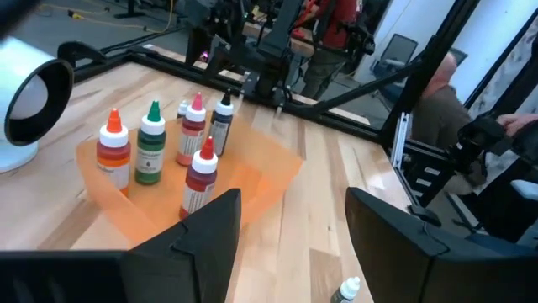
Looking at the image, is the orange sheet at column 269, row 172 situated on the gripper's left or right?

left

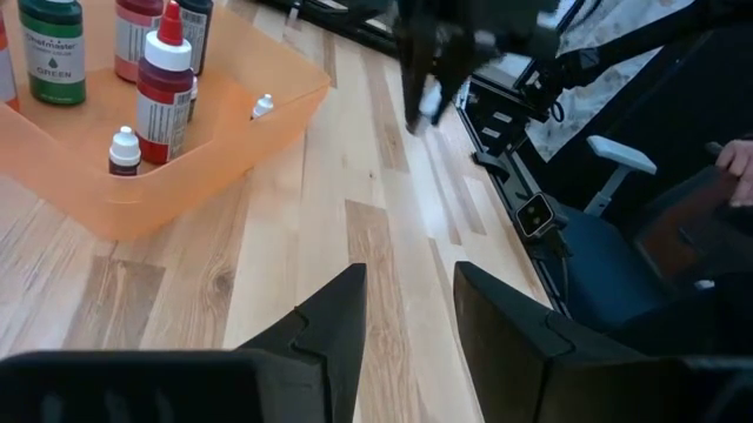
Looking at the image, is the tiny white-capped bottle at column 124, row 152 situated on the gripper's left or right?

left

